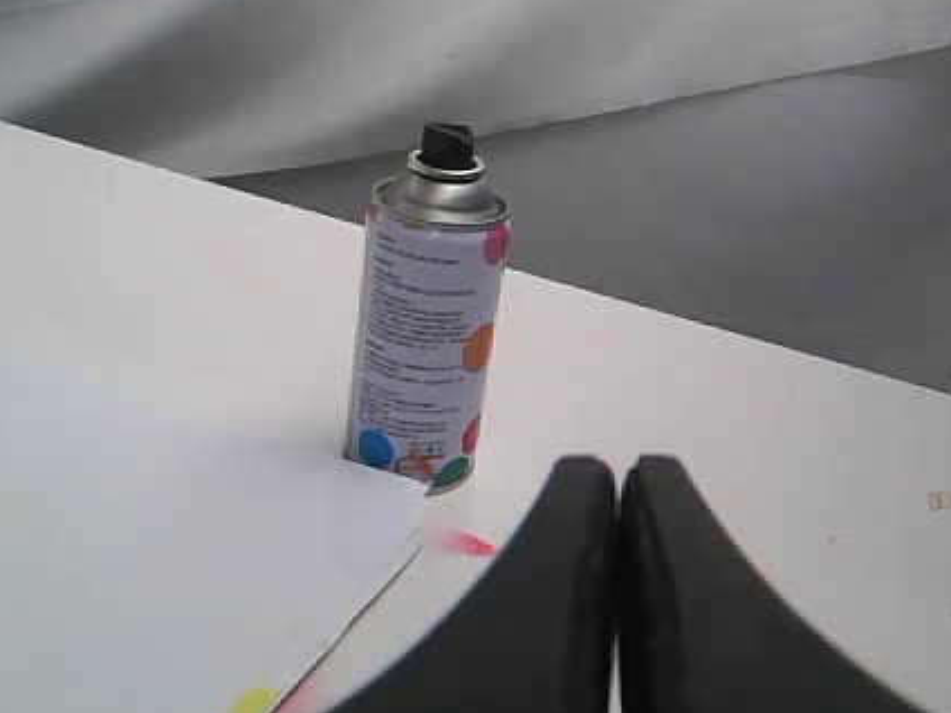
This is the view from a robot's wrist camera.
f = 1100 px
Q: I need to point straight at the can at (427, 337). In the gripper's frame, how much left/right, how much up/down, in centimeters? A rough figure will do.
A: left: 7 centimeters, down: 11 centimeters
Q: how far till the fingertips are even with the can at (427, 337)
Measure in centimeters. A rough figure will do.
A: roughly 32 centimeters
